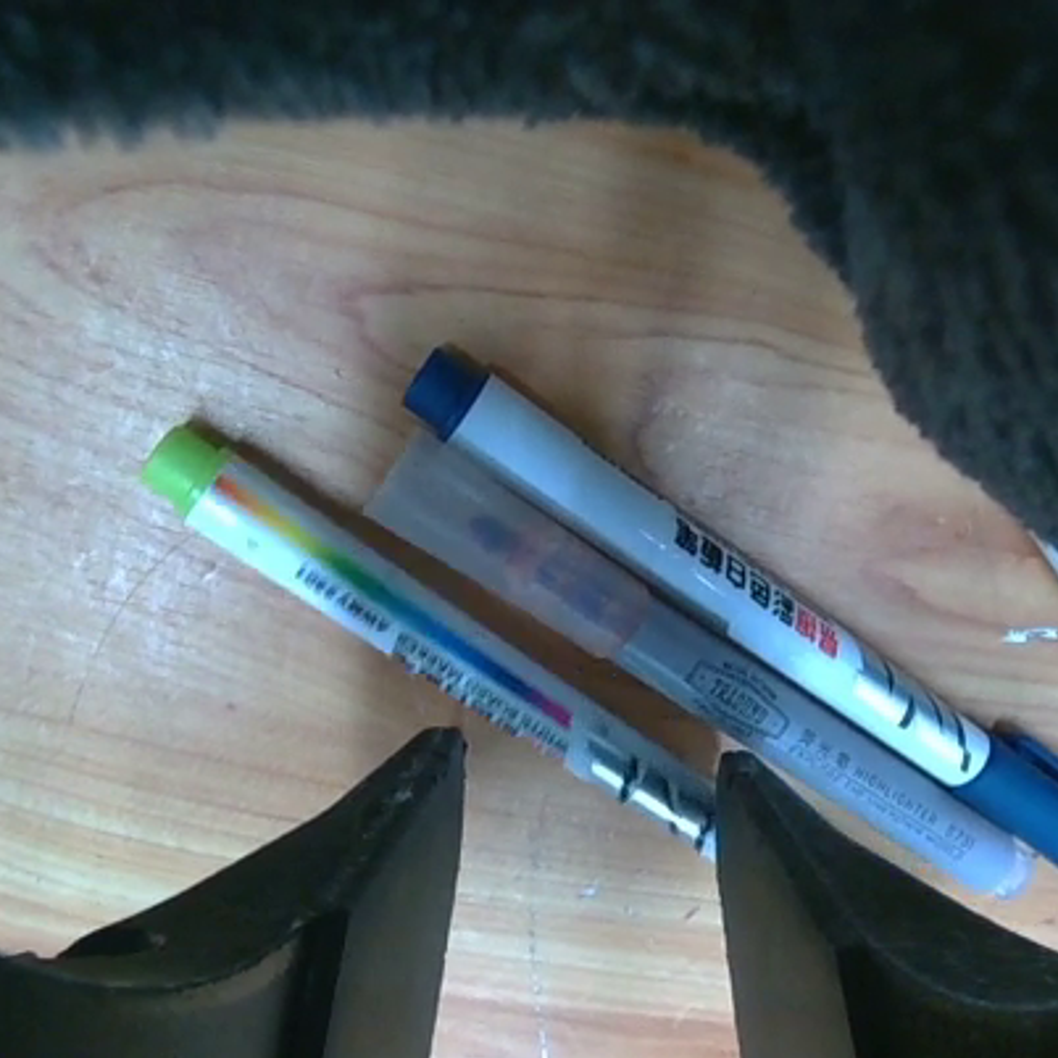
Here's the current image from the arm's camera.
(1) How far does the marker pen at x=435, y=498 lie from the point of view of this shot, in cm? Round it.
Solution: about 14 cm
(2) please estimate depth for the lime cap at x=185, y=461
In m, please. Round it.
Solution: about 0.13 m
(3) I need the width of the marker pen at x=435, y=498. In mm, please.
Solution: about 11 mm
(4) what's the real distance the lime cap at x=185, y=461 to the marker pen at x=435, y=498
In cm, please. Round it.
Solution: about 3 cm
